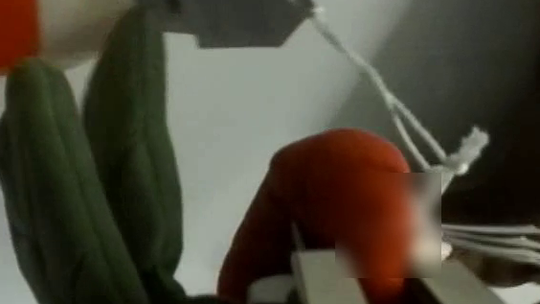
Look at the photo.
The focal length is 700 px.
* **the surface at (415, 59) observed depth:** 0.294 metres.
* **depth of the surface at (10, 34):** 0.200 metres.
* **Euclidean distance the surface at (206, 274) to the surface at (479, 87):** 0.162 metres.
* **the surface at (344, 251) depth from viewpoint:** 0.133 metres.
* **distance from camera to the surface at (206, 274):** 0.363 metres.
